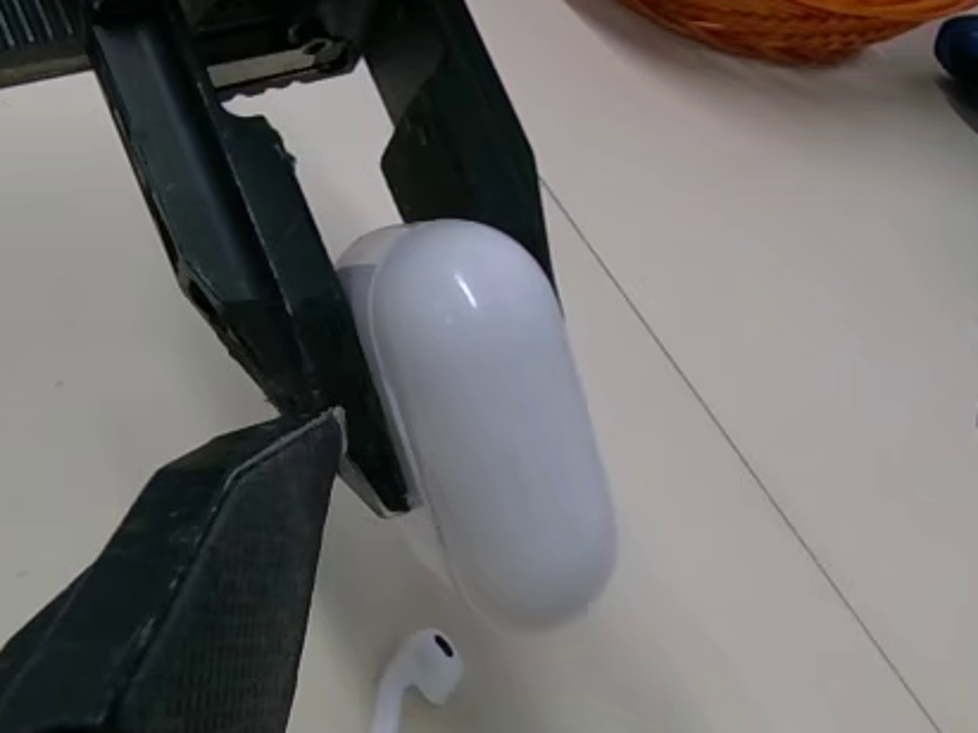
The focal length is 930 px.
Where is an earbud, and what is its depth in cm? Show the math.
Position in the image: (427, 667)
Opposite edges: (372, 728), (451, 645)
Size in pixels = √((451 − 372)² + (728 − 645)²) = 115 px
Actual size ≈ 2.7 cm
Distance = focal length × actual size / size in pixels = 930 × 2.7 / 115 = 21.8 cm
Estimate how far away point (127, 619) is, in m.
0.06
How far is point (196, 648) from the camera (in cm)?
6.5
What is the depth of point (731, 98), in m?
0.46
